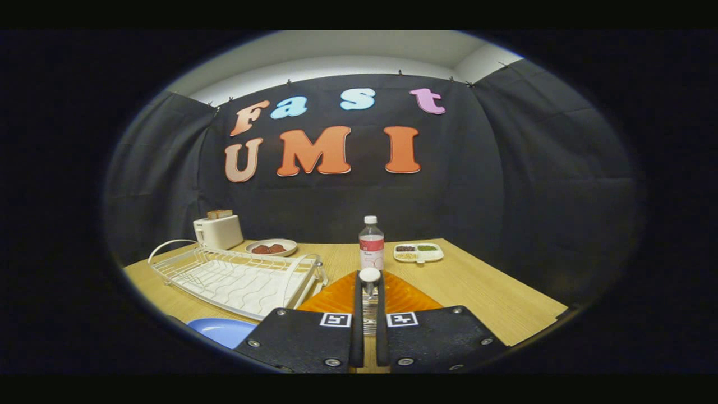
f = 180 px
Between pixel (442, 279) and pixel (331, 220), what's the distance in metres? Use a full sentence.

Taking depth into account, pixel (442, 279) and pixel (331, 220) are 0.551 metres apart.

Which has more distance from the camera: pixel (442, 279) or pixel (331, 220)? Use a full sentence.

Comparing how far pixel (331, 220) and pixel (442, 279) are from the camera, the farther is pixel (331, 220).

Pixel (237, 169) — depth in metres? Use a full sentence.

The depth of pixel (237, 169) is 0.738 metres.

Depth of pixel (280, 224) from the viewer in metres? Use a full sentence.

Pixel (280, 224) is at a depth of 0.779 metres.

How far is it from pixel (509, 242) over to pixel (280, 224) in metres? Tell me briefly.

Straight-line distance, pixel (509, 242) to pixel (280, 224): 1.084 metres.

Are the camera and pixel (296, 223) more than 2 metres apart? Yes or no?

No

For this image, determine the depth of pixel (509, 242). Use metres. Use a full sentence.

From where the picture was taken, pixel (509, 242) is about 0.659 metres away.

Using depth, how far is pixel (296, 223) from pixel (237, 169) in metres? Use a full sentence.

The Euclidean distance from pixel (296, 223) to pixel (237, 169) measures 0.519 metres.

